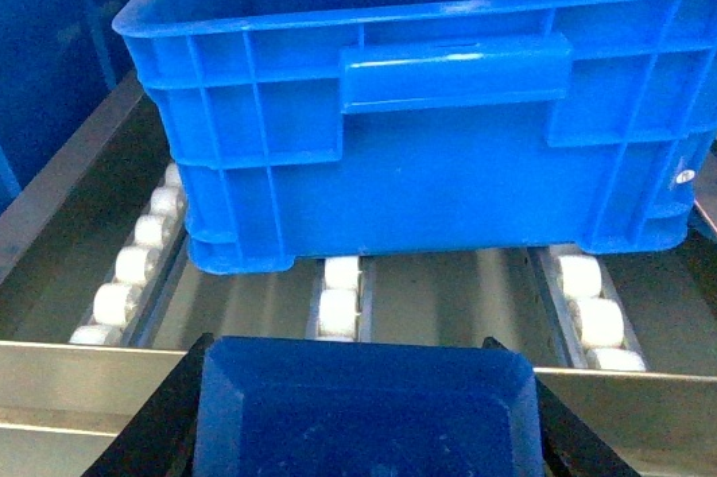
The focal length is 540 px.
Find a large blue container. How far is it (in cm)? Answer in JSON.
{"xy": [328, 434], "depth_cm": 6.2}
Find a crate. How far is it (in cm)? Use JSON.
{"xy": [409, 64], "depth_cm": 23.8}
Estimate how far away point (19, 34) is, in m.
0.41
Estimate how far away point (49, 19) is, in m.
0.45
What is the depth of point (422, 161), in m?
0.29
